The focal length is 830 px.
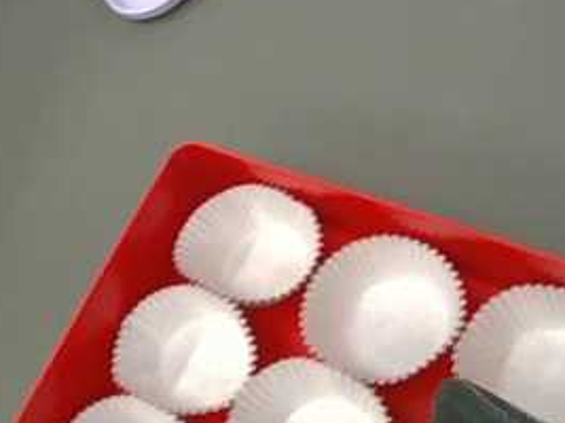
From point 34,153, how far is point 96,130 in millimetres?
48

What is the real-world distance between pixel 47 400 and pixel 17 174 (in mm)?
202

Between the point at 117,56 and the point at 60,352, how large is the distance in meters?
0.243

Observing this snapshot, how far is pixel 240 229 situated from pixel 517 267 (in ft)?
0.471

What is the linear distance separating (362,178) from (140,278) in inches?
5.13

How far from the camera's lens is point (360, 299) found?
40.4 centimetres

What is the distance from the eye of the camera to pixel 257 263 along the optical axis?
1.406 feet

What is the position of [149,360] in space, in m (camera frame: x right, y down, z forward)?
(-0.069, 0.077, 0.417)

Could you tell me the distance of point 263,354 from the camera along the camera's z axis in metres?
0.414

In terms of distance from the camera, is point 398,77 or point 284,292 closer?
point 284,292

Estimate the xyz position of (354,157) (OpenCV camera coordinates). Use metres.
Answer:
(0.038, -0.029, 0.462)

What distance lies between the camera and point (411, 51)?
48.1cm

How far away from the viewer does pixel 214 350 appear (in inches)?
16.08

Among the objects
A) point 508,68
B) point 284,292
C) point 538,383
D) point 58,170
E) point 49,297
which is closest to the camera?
point 538,383

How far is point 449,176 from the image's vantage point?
1.433ft

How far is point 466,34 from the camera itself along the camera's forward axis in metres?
0.473

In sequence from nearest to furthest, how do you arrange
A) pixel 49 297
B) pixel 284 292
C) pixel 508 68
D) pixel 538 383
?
pixel 538 383 < pixel 284 292 < pixel 508 68 < pixel 49 297

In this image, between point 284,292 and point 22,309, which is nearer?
point 284,292

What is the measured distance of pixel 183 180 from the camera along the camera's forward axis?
0.436 metres

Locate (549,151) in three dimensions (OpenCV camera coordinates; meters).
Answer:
(0.130, -0.029, 0.424)

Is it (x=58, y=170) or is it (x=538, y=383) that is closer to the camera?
(x=538, y=383)

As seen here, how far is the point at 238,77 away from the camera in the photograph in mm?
518

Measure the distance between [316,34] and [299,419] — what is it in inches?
9.40
